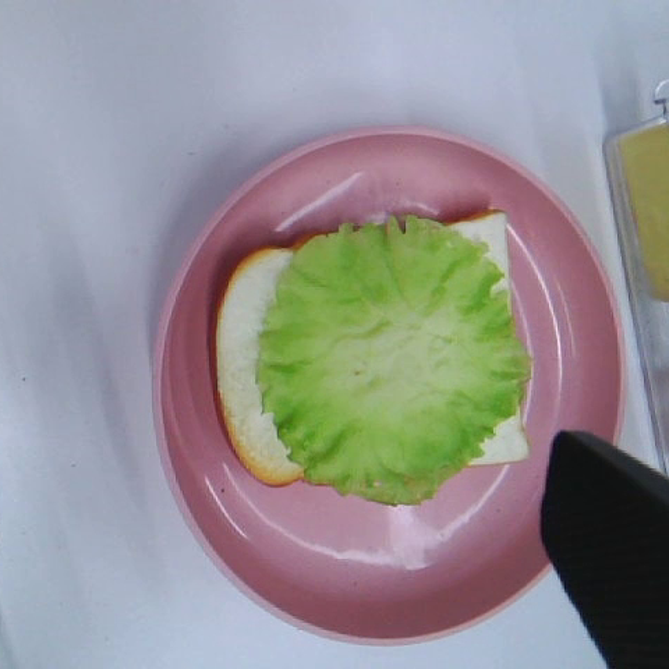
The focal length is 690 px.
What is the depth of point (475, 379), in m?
0.292
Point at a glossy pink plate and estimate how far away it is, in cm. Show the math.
Position in the image: (382, 604)
Edge pixels: (265, 602), (502, 157)
Size in the image = √((502 - 265)² + (602 - 157)²) = 504 px
Real size ≈ 20.4 cm
Distance = focal length × real size / size in the image = 690 × 20.4 / 504 = 27.9 cm
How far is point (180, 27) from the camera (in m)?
0.283
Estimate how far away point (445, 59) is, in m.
0.313
